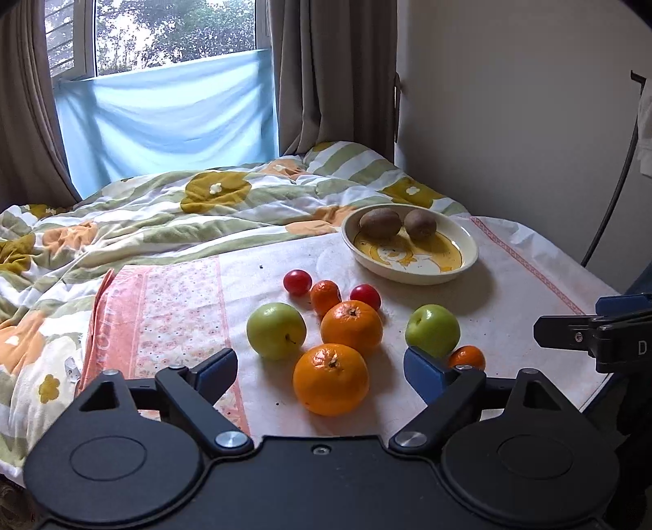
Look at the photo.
Operator: Ranking the bowl seen at x=438, y=260 and the flowered quilt seen at x=179, y=225 by distance from the camera, which comes out farther? Answer in JSON.
Robot: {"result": "flowered quilt"}
Operator: What's the actual width across the large orange seen at x=331, y=376? Measure in centimeters. Answer in JSON.
Robot: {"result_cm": 6.0}
